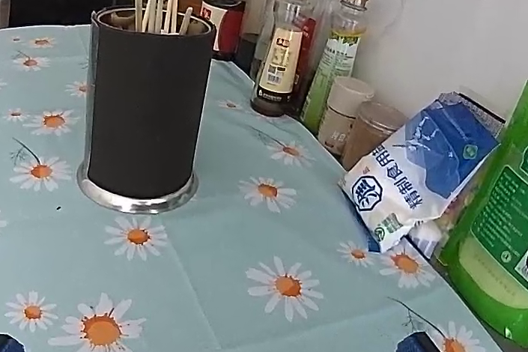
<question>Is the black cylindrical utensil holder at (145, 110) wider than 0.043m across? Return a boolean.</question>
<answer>true</answer>
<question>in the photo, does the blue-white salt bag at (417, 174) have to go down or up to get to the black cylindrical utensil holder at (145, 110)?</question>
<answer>up</answer>
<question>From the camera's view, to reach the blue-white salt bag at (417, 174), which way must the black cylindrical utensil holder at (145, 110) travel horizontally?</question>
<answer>right</answer>
